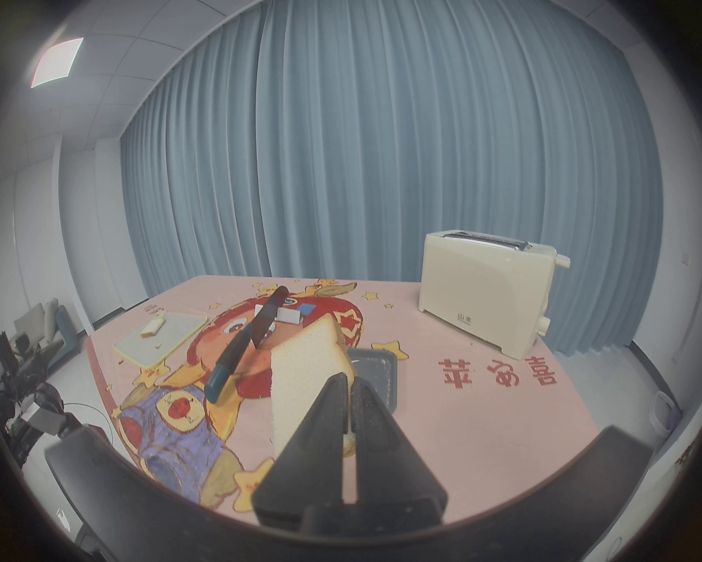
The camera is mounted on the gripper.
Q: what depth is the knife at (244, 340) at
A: Around 248 mm.
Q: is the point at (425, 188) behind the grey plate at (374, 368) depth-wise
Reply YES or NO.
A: YES.
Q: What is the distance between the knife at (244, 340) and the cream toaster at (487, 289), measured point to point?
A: Around 369 mm.
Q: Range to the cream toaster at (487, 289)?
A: Around 250 mm.
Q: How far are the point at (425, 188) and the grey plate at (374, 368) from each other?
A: Around 884 mm.
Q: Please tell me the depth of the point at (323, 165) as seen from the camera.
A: Around 905 mm.
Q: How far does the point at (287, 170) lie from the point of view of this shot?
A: Around 957 mm.
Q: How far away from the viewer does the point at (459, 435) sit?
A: Around 148 mm.
